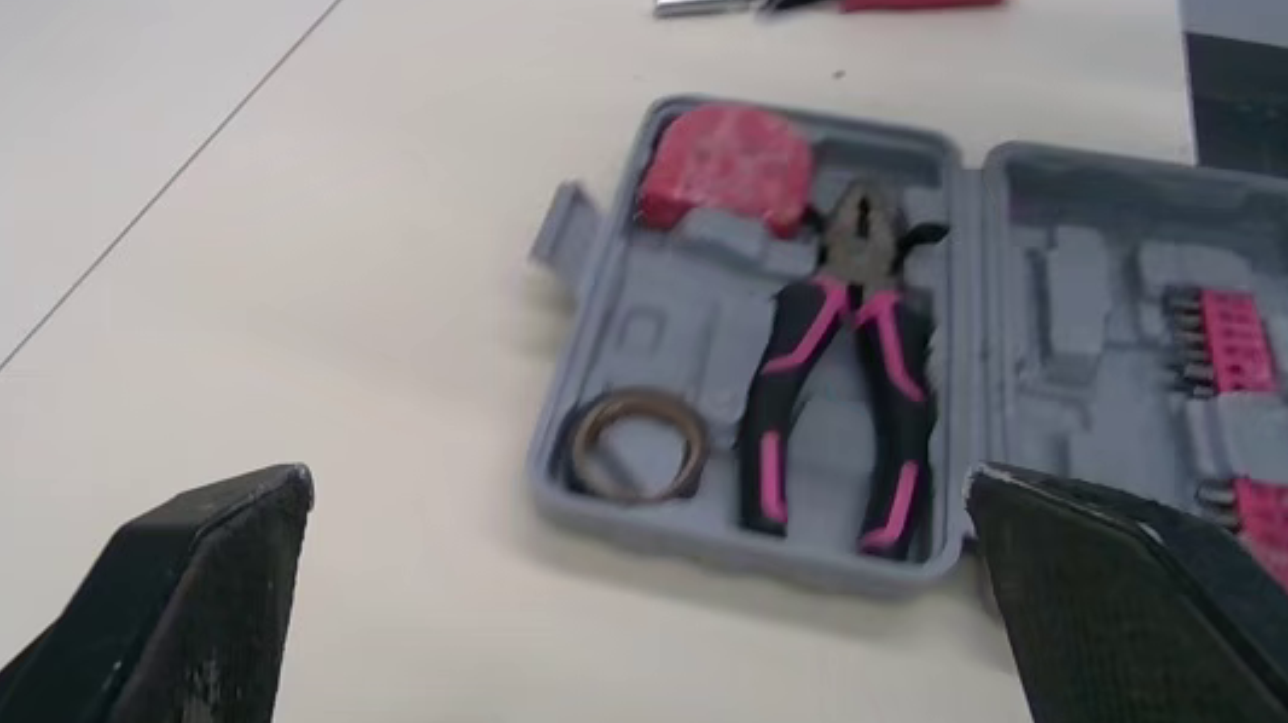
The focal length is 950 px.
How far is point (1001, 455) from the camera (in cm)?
26.8
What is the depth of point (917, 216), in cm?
33.6
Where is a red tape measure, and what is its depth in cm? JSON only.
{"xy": [721, 160], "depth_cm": 34.3}
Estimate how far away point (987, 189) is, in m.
0.336
